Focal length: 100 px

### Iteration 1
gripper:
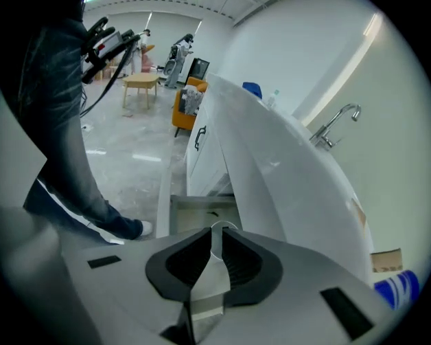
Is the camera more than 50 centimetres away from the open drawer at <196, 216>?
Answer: No
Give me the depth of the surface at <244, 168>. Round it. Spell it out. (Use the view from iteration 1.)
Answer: Eighteen centimetres

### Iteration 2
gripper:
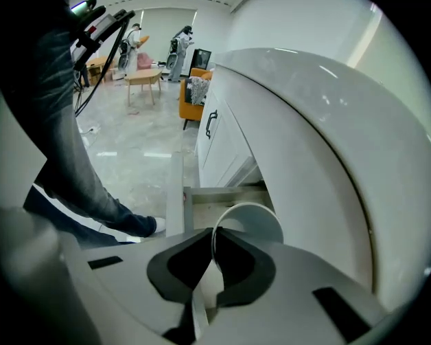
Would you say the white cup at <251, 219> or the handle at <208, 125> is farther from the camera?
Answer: The handle
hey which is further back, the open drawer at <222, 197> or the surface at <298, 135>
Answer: The open drawer at <222, 197>
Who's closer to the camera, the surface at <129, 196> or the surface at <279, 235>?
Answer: The surface at <279, 235>
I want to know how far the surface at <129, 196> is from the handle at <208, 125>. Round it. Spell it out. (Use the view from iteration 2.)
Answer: Seventy-five centimetres

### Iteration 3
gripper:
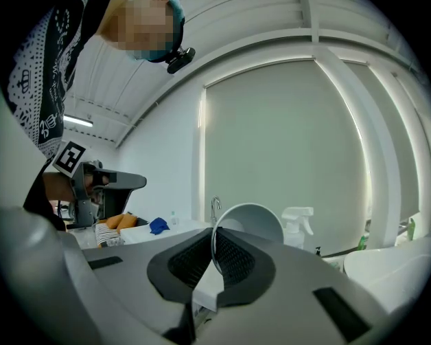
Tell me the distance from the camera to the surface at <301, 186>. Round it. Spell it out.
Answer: Sixty-five centimetres

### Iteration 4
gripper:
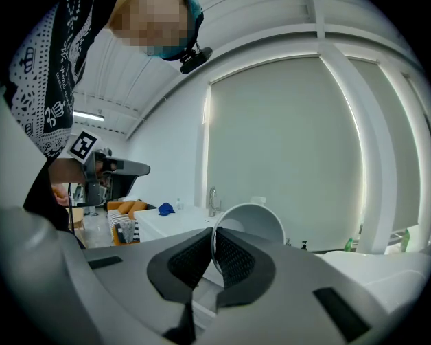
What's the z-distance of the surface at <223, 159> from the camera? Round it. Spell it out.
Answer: One hundred ten centimetres
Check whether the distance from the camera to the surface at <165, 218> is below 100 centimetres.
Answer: Yes
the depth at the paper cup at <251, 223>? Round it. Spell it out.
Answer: Twelve centimetres
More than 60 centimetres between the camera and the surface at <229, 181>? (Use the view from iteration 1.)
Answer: No
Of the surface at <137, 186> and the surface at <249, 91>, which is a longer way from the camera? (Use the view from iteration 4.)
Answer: The surface at <137, 186>
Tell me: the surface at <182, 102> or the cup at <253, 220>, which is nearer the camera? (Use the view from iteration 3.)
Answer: The cup at <253, 220>
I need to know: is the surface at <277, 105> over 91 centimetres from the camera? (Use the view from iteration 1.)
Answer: No
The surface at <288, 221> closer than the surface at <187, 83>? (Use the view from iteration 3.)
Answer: Yes
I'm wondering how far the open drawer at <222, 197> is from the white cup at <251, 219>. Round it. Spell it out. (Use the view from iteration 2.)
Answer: Eleven centimetres
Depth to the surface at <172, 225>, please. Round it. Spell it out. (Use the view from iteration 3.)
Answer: Eighty centimetres
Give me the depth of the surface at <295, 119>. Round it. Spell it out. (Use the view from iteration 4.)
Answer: Seventy-four centimetres
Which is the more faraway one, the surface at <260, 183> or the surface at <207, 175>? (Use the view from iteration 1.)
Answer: The surface at <207, 175>
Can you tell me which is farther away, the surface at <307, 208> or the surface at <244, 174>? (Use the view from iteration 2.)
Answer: The surface at <244, 174>
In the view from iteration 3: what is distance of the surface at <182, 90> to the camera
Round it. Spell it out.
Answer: One hundred thirty-six centimetres
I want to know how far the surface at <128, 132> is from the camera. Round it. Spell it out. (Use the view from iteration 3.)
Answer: Two hundred forty-six centimetres
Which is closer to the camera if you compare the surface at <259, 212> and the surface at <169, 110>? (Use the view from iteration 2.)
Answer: The surface at <259, 212>
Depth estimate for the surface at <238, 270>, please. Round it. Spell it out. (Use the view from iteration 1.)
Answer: Seven centimetres
